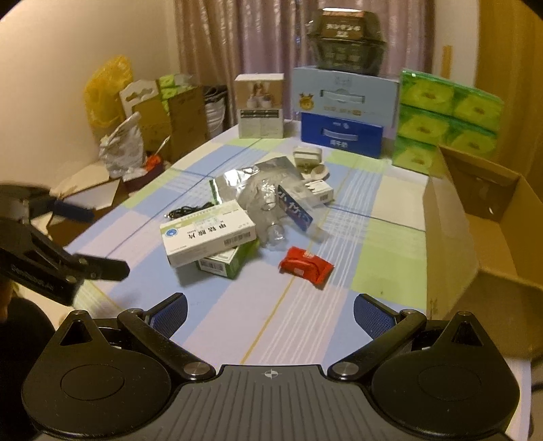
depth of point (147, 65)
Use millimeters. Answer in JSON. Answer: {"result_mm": 1442}
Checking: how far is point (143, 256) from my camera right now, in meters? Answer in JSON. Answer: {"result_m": 0.357}
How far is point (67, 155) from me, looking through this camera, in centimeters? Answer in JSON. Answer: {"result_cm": 118.7}
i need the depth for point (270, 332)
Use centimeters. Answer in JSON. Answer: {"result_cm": 26.4}
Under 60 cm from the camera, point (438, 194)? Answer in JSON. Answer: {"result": true}
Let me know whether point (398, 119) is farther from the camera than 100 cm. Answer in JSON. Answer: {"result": false}
